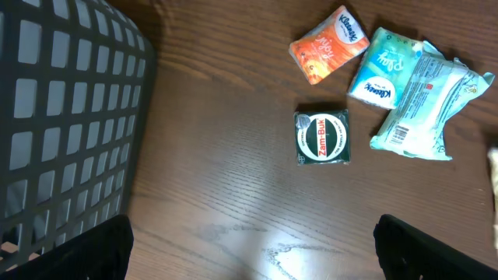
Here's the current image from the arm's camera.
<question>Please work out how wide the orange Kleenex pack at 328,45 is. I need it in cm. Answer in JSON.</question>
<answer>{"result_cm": 5.0}</answer>
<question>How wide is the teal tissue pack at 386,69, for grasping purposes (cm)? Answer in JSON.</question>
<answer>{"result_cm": 5.2}</answer>
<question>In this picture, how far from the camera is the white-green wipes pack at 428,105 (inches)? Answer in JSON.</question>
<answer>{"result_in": 10.2}</answer>
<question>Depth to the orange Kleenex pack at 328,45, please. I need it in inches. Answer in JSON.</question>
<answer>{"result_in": 10.6}</answer>
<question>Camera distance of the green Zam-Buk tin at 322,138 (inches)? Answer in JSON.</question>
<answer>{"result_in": 11.6}</answer>
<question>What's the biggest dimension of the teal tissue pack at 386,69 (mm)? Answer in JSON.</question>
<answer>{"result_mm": 76}</answer>
